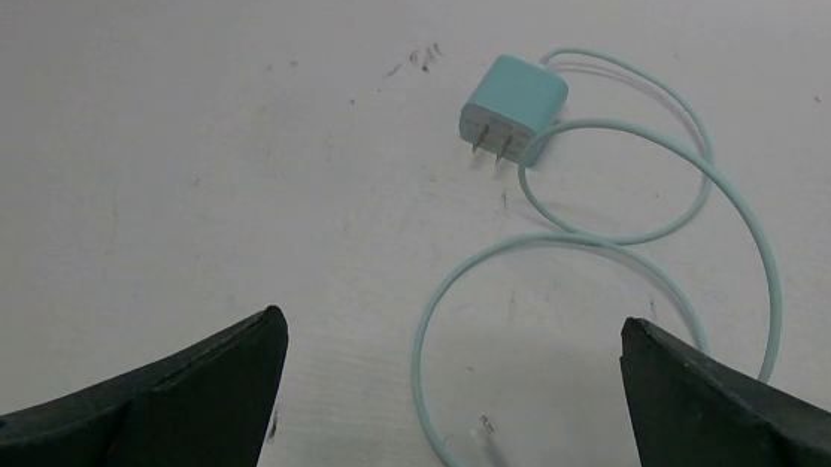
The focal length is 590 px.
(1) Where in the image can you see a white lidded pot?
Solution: I can't find the white lidded pot in this picture.
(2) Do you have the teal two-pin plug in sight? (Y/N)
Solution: Y
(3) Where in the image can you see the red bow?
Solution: I can't tell, because I don't see any red bow.
